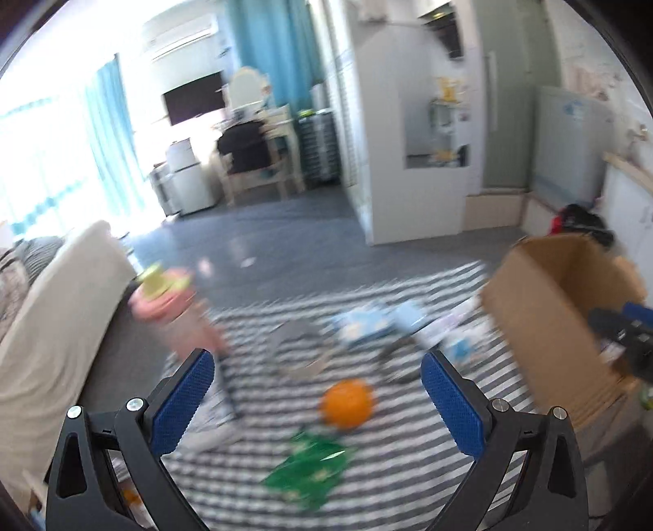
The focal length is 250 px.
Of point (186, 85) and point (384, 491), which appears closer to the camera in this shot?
point (384, 491)

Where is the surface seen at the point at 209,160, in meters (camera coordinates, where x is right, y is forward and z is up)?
(-1.110, 2.203, 1.226)

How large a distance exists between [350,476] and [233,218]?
83.66 inches

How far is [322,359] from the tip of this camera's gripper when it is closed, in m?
0.206

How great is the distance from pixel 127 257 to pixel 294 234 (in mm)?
1189

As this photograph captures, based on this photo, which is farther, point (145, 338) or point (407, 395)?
point (145, 338)

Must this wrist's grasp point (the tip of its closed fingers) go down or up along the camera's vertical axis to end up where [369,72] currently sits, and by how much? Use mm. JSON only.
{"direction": "up", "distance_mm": 942}

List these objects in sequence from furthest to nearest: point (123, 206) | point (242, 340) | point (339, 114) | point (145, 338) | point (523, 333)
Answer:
point (123, 206)
point (339, 114)
point (145, 338)
point (242, 340)
point (523, 333)

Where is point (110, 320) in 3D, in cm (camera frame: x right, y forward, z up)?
(-137.8, 124.5, -26.7)

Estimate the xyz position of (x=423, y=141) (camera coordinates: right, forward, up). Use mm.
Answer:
(530, 1041, 692)

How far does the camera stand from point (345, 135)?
1738 mm

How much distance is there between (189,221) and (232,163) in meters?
0.894

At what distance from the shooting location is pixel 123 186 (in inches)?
95.63

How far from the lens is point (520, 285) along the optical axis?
0.852ft

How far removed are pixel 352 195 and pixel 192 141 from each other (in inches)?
62.43

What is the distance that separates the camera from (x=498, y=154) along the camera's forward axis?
107.0cm

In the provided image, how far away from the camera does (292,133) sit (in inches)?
76.11

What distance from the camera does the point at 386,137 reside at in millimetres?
1008

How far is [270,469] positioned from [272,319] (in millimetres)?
230

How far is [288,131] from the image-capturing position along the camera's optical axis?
1.910 m

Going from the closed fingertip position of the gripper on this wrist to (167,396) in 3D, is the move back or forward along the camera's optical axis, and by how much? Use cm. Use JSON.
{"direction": "back", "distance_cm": 6.3}

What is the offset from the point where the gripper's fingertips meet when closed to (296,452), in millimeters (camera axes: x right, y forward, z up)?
(-21, 90, -148)

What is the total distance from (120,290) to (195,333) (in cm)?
149.9

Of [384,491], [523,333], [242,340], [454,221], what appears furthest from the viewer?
[454,221]

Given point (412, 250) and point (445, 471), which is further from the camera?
point (412, 250)

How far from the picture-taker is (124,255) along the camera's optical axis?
1323mm

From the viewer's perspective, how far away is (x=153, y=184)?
210.1 centimetres
